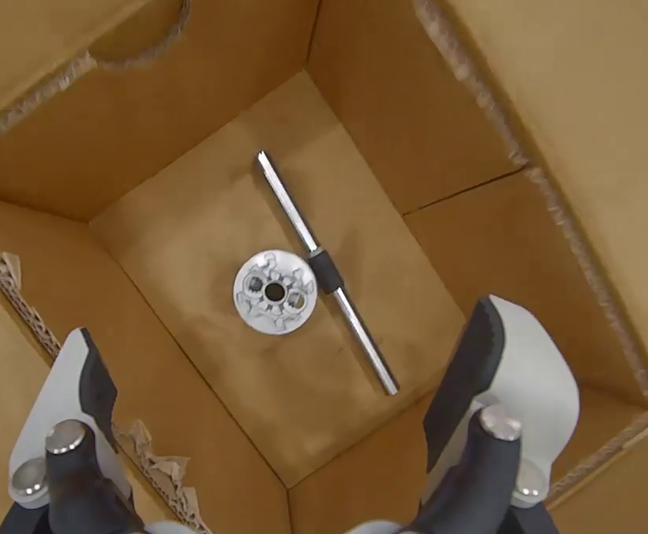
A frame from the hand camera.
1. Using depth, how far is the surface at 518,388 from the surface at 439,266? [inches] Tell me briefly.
approx 9.8 inches
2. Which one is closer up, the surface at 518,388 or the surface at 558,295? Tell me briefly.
The surface at 518,388, by the look of it.
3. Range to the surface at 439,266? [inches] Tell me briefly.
Estimated at 12.8 inches.
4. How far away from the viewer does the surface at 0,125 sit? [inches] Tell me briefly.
Roughly 5.9 inches from the viewpoint.
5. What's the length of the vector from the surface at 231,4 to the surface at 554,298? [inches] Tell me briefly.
8.9 inches
